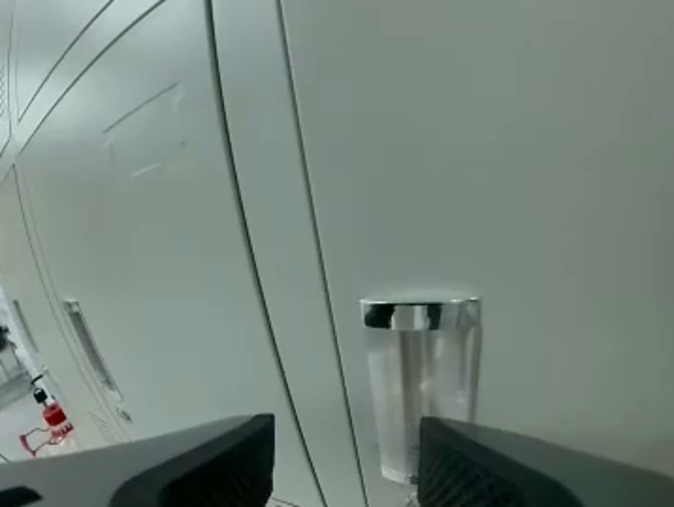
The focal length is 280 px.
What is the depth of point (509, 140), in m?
0.073
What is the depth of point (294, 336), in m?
0.124
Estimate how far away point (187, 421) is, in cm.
18.3
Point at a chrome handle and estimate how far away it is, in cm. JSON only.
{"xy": [422, 376], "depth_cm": 10.9}
